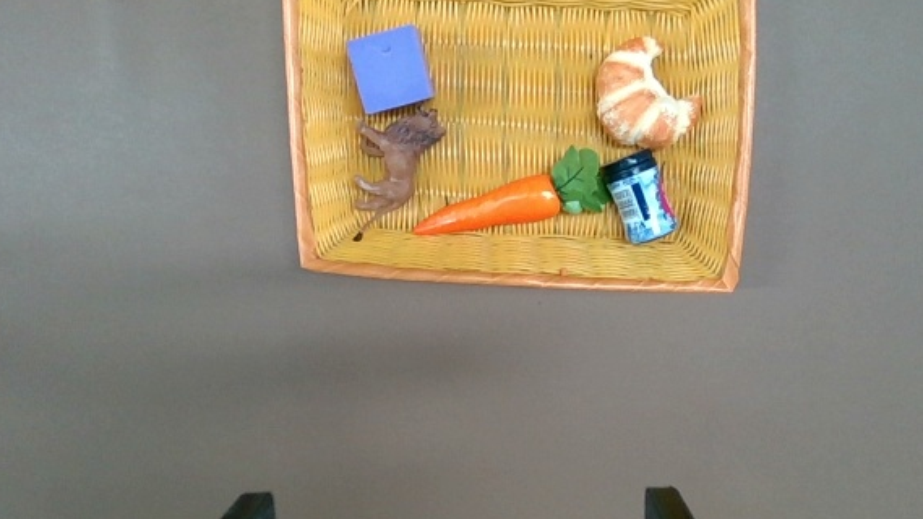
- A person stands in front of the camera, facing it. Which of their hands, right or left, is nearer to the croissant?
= left
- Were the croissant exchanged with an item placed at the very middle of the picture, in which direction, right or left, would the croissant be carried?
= left
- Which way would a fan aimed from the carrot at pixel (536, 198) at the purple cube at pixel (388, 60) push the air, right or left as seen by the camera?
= left
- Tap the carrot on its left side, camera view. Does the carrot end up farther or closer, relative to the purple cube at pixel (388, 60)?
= farther
